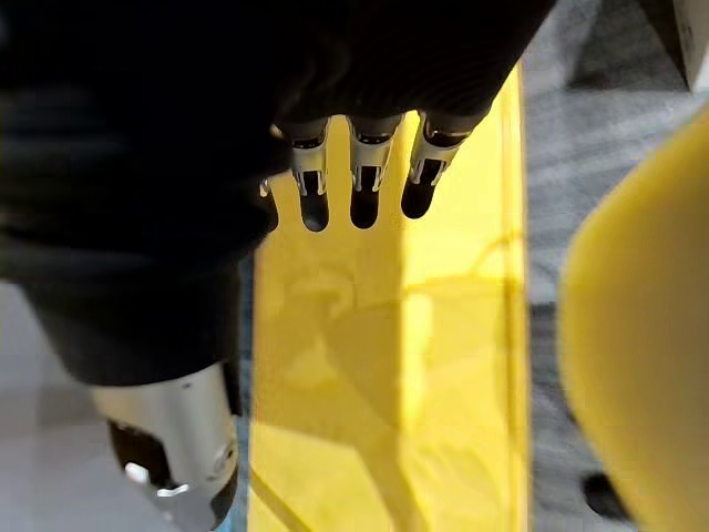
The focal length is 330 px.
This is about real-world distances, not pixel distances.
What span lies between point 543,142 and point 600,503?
0.56 m

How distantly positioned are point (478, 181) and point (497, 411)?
26.4cm

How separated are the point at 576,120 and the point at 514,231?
0.28m

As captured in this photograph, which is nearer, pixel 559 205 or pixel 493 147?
pixel 493 147

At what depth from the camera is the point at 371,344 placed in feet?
1.51

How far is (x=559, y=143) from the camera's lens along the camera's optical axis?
0.53m

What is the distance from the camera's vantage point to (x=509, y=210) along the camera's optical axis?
1.282 ft

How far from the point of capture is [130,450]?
0.203 feet

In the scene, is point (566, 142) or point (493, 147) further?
point (566, 142)

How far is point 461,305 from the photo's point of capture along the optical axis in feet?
1.30

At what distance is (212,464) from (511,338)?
367 millimetres

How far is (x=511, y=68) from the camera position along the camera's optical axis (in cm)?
6.4

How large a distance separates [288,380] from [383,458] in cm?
19.6

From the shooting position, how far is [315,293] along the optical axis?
532mm

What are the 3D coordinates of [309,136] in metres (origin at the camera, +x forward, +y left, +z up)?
(0.106, 0.011, 0.045)

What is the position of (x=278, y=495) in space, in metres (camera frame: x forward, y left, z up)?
(0.525, 0.103, -0.340)

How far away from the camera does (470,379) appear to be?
38.3cm

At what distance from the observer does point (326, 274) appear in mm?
524

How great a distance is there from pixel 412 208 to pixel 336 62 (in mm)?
116

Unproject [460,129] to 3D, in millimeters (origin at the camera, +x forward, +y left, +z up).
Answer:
(90, -31, 41)

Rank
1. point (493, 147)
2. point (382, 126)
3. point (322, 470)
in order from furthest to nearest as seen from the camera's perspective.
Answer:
1. point (322, 470)
2. point (493, 147)
3. point (382, 126)

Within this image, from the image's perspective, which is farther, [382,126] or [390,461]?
[390,461]

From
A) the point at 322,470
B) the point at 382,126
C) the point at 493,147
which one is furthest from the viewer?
the point at 322,470
